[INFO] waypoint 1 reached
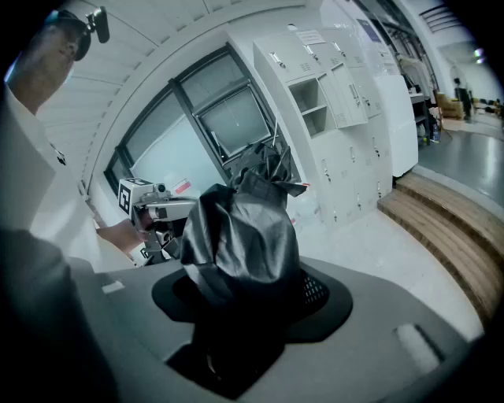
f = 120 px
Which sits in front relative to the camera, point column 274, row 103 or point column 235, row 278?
Point column 235, row 278, by the look of it.
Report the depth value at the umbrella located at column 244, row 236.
It's 0.078 metres away.
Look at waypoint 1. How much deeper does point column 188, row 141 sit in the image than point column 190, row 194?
By about 0.260 metres.
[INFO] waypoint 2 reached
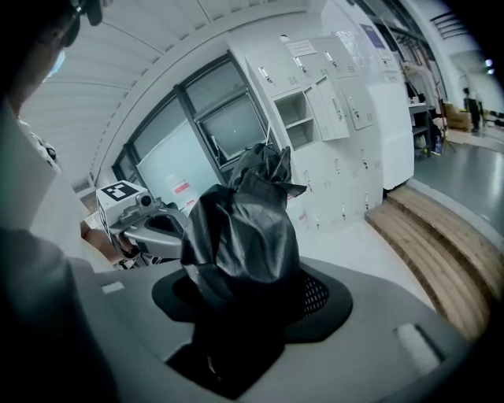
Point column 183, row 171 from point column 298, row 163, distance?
My estimate is 1.773 metres.
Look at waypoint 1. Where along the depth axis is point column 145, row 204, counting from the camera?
About 0.174 metres.
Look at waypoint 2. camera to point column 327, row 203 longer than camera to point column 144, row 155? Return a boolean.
false
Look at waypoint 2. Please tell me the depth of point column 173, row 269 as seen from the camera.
Estimated at 0.066 metres.
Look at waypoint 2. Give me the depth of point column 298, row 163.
I'd estimate 0.904 metres.
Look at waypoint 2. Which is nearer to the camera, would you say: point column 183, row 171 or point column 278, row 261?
Going with point column 278, row 261.
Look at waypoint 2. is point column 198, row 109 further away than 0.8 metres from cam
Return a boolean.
true
